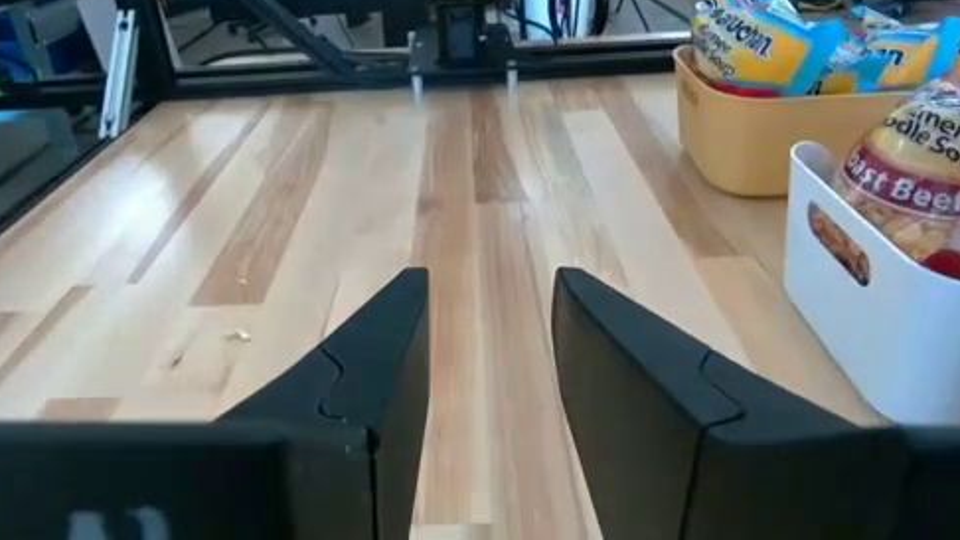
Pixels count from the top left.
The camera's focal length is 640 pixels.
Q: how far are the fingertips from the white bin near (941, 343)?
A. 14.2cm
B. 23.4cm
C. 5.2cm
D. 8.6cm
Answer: B.
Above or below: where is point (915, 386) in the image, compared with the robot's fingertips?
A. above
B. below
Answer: B.
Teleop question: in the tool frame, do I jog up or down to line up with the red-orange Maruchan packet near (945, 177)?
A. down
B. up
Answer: A.
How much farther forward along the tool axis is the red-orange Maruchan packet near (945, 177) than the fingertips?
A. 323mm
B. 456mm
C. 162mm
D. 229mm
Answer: C.
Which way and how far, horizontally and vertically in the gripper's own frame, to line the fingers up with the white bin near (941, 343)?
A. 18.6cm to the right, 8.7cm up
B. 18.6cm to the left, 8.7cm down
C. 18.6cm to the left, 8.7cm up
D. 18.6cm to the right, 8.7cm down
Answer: D.
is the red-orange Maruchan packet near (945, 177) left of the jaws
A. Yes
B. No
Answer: B.
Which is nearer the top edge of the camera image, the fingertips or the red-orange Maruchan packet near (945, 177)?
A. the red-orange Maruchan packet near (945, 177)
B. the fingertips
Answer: A.
